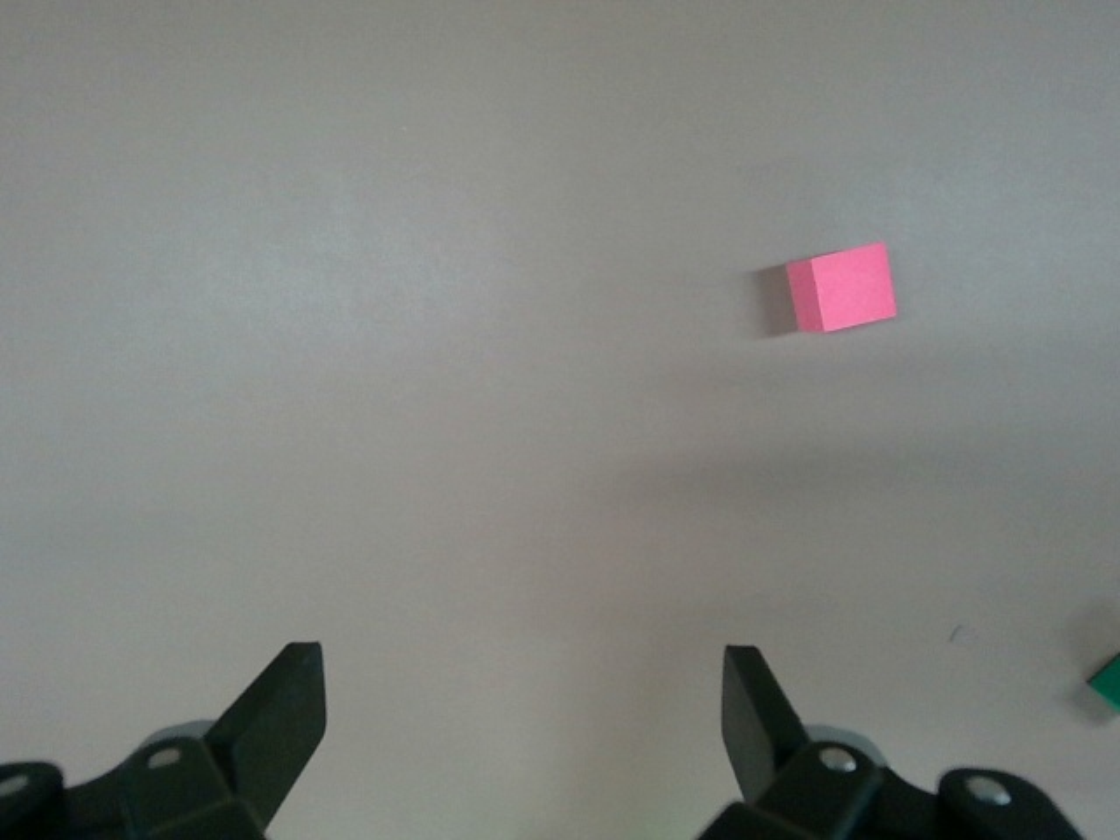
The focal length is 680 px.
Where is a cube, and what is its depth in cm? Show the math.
Position in the image: (842, 289)
Edge pixels: (794, 300), (891, 278)
Apparent size = sqrt((891 - 794)^2 + (300 - 278)^2) = 99 px
Actual size ≈ 7.5 cm
Depth = focal length * actual size / apparent size = 680 * 7.5 / 99 = 51.5 cm
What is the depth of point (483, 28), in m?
0.549
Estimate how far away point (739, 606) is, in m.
0.637
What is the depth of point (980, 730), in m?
0.660
